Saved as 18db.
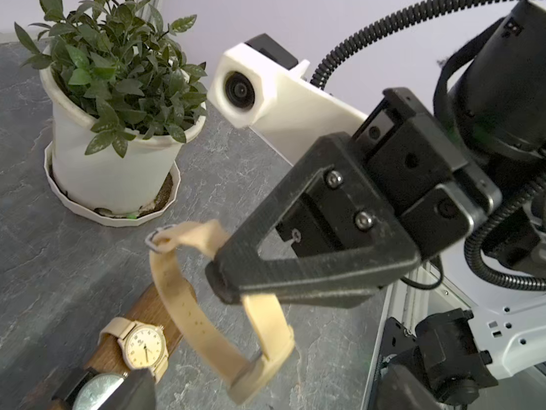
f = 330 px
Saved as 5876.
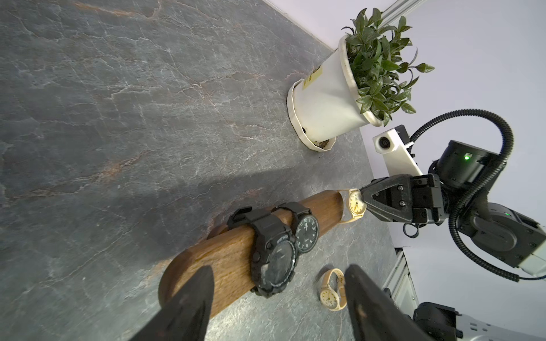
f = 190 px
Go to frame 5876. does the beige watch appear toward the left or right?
right
